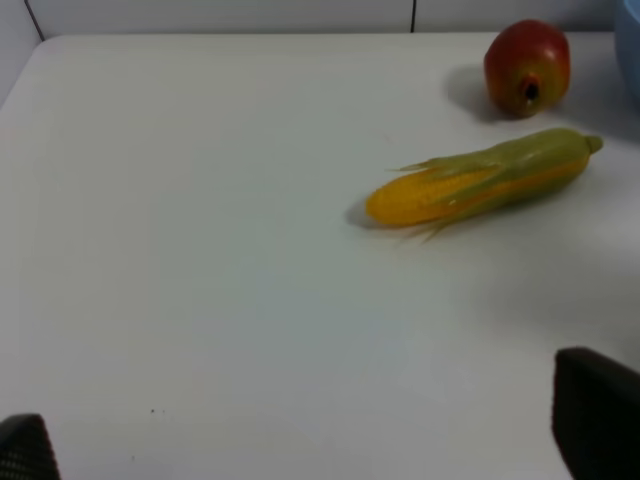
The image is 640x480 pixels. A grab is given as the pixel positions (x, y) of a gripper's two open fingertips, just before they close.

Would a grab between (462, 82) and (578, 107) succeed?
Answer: No

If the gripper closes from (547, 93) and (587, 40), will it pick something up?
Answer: No

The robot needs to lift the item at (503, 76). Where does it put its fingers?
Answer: [[470, 60], [583, 80]]

